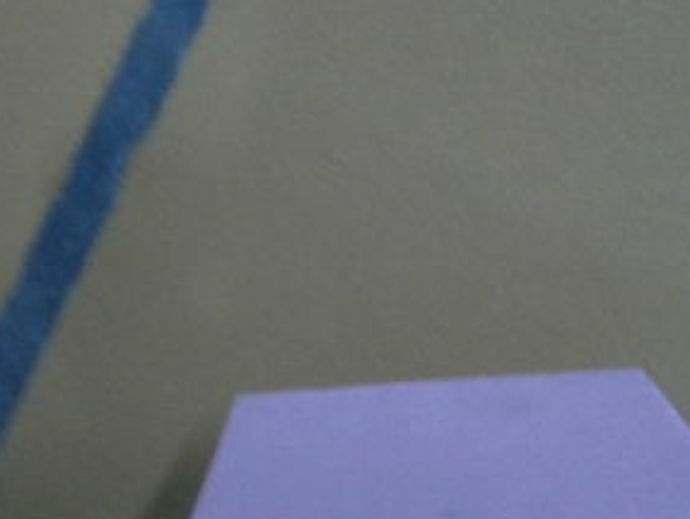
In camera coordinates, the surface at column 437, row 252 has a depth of 19.1 cm.
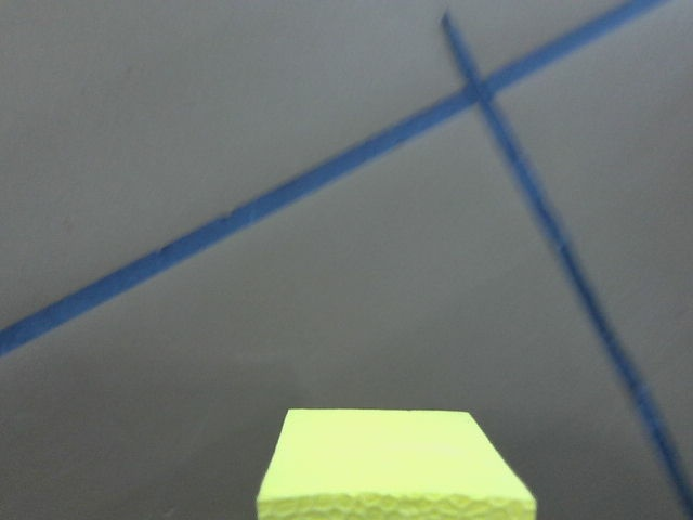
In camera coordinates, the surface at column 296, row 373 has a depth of 22.6 cm.
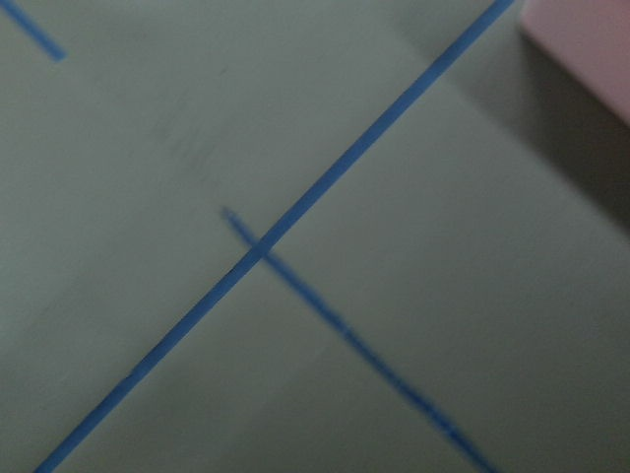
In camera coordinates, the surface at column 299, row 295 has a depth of 32.0 cm.
